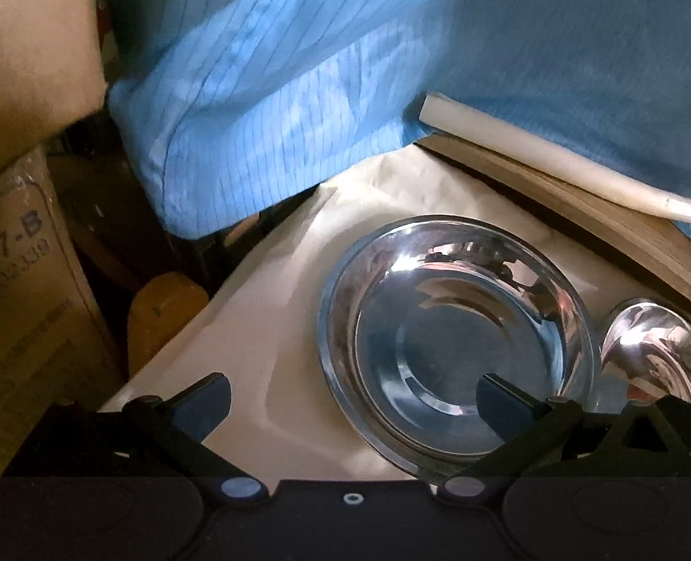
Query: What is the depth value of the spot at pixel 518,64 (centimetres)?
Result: Maybe 18.5cm.
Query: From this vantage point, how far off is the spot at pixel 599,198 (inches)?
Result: 8.2in or so.
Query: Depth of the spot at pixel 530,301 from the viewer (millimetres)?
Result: Maybe 219mm.
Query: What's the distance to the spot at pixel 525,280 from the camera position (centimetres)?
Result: It's roughly 22.3cm from the lens.
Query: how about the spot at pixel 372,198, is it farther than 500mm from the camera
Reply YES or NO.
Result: NO
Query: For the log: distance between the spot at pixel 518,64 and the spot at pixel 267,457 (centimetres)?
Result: I get 25.7cm.
